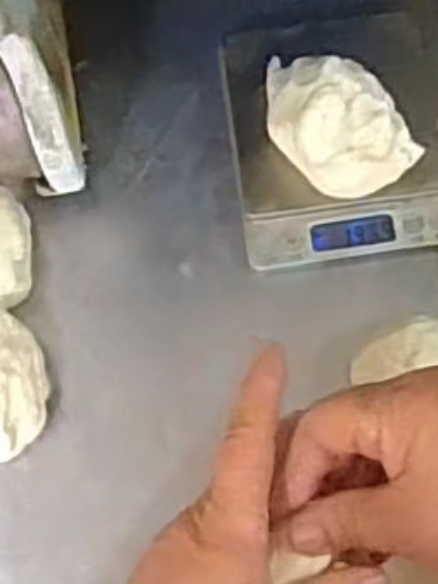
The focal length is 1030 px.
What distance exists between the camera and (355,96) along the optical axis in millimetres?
456

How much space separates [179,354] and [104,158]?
0.362ft

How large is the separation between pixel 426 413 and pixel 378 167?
6.35 inches

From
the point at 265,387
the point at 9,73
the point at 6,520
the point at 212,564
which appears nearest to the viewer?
the point at 212,564

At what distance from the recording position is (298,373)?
20.15 inches

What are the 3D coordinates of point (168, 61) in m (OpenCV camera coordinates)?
(-0.026, -0.122, 0.550)

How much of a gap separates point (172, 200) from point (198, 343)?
0.076 m

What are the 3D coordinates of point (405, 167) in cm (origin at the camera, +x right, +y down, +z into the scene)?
(8.7, -5.8, 47.6)

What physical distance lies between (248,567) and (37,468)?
174 mm

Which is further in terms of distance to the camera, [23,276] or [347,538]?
[23,276]

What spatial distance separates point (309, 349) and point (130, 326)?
89 mm

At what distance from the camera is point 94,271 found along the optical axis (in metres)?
0.518

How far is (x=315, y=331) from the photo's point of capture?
1.674 ft

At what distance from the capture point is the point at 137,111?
1.775 ft

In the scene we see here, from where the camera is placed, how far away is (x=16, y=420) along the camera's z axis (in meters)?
0.477

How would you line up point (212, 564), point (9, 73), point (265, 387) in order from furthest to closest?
point (9, 73)
point (265, 387)
point (212, 564)

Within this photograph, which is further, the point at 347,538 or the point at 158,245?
the point at 158,245

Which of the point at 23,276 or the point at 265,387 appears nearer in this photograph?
the point at 265,387

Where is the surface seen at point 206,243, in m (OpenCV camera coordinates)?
(-0.006, -0.024, 0.517)

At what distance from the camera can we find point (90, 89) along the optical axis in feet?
1.794

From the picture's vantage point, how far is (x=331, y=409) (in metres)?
0.370

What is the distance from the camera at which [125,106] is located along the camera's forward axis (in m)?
0.543

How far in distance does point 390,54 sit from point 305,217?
0.096 meters
